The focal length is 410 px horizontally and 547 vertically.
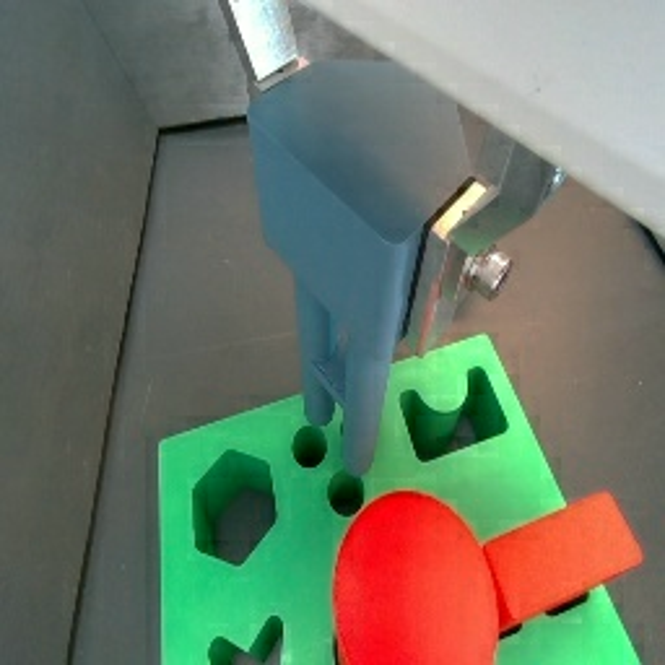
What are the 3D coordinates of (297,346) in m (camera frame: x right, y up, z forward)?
(-0.023, -0.007, 0.349)

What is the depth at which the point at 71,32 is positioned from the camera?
17.12 inches

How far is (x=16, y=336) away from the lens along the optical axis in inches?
11.36

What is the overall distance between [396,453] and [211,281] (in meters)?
0.224

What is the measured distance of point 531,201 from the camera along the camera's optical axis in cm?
9.2

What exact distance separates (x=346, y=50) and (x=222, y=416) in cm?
36.6

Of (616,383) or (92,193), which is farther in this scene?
(92,193)

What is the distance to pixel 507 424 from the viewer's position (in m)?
0.256

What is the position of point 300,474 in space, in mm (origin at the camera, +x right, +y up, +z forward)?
(-15, -63, 247)

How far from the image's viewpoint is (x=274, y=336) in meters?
0.356

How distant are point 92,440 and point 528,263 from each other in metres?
0.390

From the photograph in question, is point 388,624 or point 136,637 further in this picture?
point 136,637

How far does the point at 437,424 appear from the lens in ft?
0.893

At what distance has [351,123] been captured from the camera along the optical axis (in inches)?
5.49

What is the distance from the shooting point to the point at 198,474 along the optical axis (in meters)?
0.250

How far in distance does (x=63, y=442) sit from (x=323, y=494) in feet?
0.628

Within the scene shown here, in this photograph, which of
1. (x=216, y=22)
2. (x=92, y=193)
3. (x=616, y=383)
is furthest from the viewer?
(x=216, y=22)

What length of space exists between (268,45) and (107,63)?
43.3 cm

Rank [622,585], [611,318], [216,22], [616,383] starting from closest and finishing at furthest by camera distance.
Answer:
[622,585] → [616,383] → [611,318] → [216,22]

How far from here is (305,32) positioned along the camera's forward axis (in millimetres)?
483

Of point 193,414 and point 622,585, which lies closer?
point 622,585

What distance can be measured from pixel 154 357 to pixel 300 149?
0.265 m

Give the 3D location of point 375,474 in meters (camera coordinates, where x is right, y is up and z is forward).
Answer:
(0.031, -0.063, 0.245)
